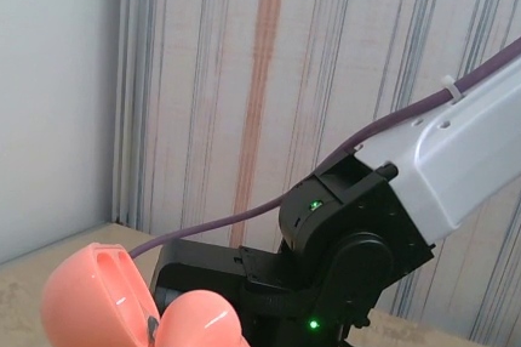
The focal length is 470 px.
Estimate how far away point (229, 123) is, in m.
0.824
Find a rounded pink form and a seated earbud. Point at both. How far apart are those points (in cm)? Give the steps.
Rounded pink form: at (99, 307), depth ≈ 7.2 cm
Seated earbud: at (199, 329), depth ≈ 7.7 cm
Difference in the image plane ≈ 1.6 cm
Depth difference = 7.7 − 7.2 = 0.5 cm
Straight-line distance = √(difference in the image plane² + depth difference²) = √(1.6² + 0.5²) = 1.7 cm
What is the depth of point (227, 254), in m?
0.298
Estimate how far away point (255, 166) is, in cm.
82.1
